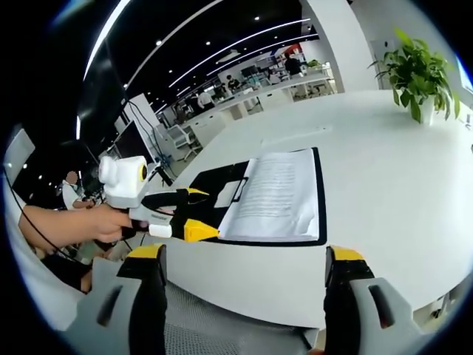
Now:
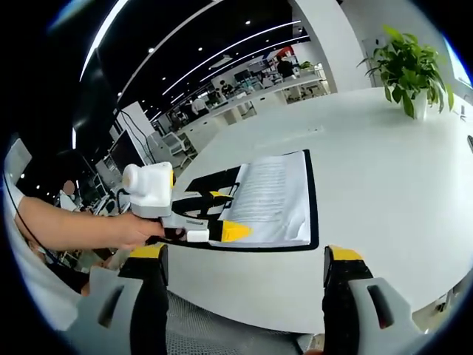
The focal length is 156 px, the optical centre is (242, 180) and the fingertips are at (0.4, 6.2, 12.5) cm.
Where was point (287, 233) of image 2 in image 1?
[296, 228]
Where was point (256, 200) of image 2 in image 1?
[265, 195]
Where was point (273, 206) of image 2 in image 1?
[282, 202]
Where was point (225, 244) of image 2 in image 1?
[234, 238]
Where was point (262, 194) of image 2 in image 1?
[271, 189]
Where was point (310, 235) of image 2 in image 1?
[318, 231]
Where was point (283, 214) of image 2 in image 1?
[292, 210]
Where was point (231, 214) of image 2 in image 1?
[240, 207]
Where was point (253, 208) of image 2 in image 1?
[262, 203]
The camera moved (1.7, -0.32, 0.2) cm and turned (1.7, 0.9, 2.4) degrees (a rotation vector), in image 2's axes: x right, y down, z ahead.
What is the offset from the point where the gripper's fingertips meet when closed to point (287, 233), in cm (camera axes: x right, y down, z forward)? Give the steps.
Match in image 1: (296, 228)
Lens distortion: small
Without the rotation = (296, 228) rotated by (-1.7, -0.9, -2.4) degrees = (296, 231)
Disparity in x = 296 - 287 = 9 px, too small to triangulate
Estimated depth ≈ 25.1 cm
Right of the camera ≈ 7.6 cm
Down from the camera ≈ 9.0 cm
Offset = (right, down, depth) - fingertips = (7.6, 9.0, 25.1) - (0.4, 6.2, 12.5) = (7.2, 2.8, 12.6) cm
Between the fingers? no
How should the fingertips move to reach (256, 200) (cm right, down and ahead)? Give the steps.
Match in image 1: (265, 195)
Lens distortion: small
Without the rotation = (265, 195) rotated by (-1.7, -0.9, -2.4) degrees = (263, 199)
Disparity in x = 263 - 256 = 7 px, too small to triangulate
Estimated depth ≈ 35.4 cm
Right of the camera = (x - centre x) * depth / focal length = (256 - 242) * 35.4 / 156 = 3.2 cm
Down from the camera = (y - centre y) * depth / focal length = (200 - 180) * 35.4 / 156 = 4.5 cm
Offset = (right, down, depth) - fingertips = (3.2, 4.5, 35.4) - (0.4, 6.2, 12.5) = (2.8, -1.7, 22.9) cm
Between the fingers? no
